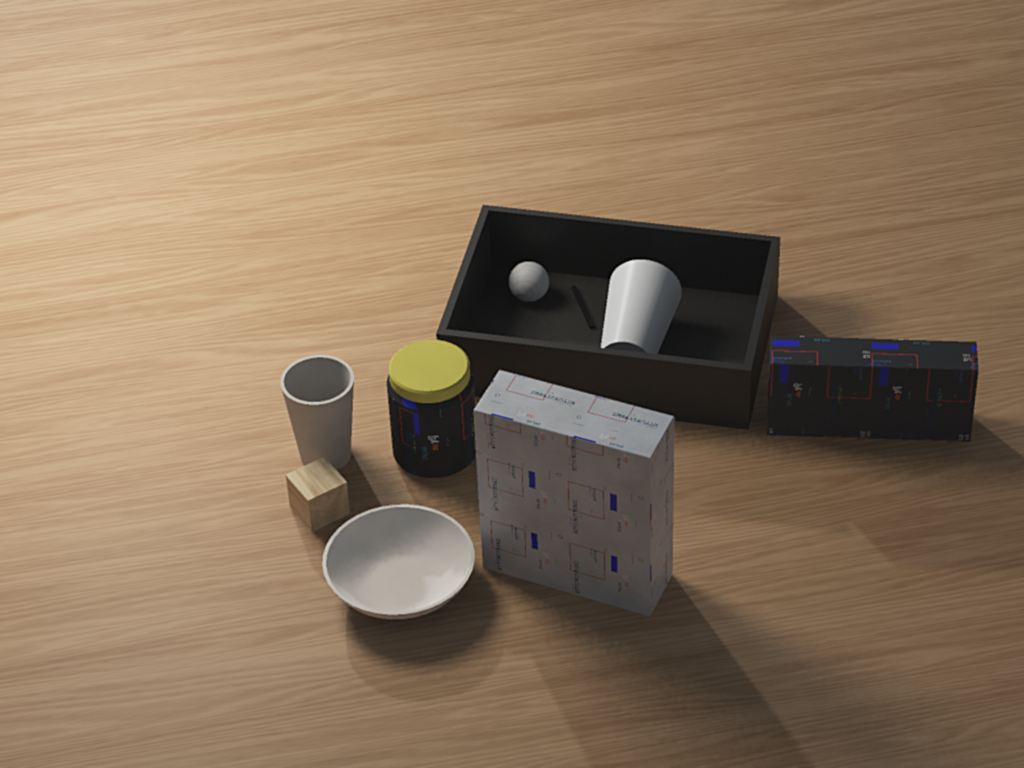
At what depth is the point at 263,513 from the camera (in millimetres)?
2367

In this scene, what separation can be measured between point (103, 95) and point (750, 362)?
2.896ft

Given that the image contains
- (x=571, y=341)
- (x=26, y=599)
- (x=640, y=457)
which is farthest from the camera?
(x=571, y=341)

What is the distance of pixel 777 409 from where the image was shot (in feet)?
7.87

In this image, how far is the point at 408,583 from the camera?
7.511ft

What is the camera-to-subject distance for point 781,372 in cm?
236.6

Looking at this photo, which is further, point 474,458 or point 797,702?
point 474,458

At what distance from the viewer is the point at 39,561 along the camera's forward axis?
233.1 cm

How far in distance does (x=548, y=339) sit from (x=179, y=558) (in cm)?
44.2

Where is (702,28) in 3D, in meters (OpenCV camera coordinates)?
(0.217, -0.404, 2.923)

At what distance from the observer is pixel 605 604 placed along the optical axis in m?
2.27

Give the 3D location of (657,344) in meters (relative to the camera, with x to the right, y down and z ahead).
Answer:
(0.139, -0.038, 2.456)

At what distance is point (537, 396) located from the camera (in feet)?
7.17

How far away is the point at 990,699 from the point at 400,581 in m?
0.53

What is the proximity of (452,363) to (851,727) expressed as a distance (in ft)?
1.62

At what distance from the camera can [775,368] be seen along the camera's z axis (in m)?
2.36
